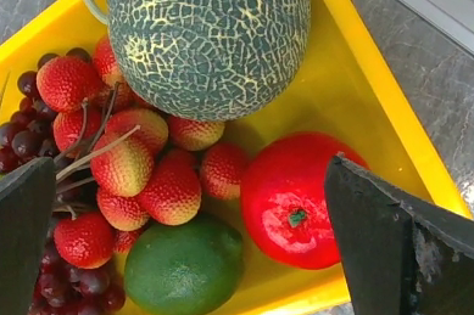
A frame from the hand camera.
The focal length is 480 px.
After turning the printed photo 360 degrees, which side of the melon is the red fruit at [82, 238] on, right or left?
Left

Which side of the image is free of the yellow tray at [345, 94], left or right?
Left

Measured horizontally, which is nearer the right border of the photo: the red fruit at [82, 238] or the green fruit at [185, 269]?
The green fruit

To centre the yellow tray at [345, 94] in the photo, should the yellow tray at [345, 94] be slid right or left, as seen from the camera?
Left

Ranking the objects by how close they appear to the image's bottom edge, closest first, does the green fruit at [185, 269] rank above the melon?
Yes

